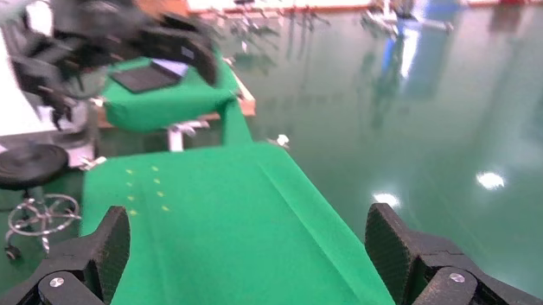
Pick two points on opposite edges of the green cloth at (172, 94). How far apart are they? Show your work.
Physical size ~ 51.3 cm
Endpoints: (105, 108), (236, 82)
Size in pixels = sqrt((236 - 105)**2 + (108 - 82)**2) = 134 px
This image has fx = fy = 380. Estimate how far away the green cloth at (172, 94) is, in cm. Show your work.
Depth = focal length * physical size / size in pixels = 380 * 51.3 / 134 = 145.5 cm
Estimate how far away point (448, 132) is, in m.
2.27
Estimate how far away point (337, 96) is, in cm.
276.9
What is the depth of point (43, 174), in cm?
129.4
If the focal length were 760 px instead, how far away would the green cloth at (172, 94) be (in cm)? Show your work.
Depth = focal length * physical size / size in pixels = 760 * 51.3 / 134 = 291.0 cm
